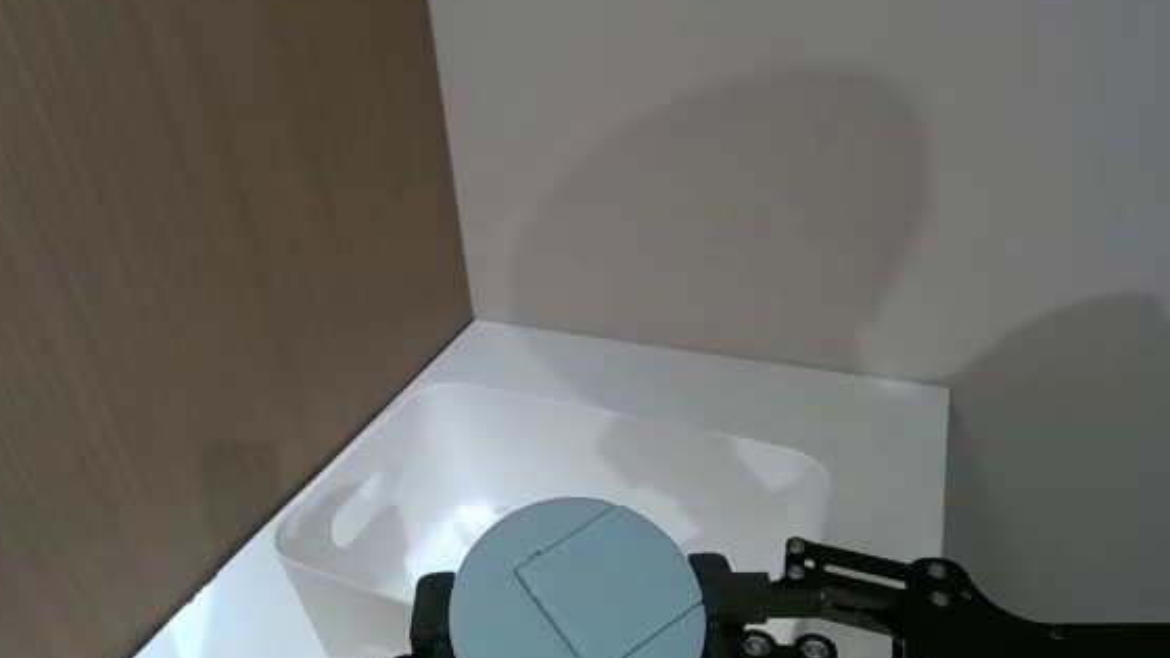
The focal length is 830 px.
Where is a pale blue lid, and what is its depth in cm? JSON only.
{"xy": [575, 615], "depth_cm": 16.6}
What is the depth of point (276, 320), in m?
0.650
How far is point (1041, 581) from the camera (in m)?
0.833
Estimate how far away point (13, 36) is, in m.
0.435
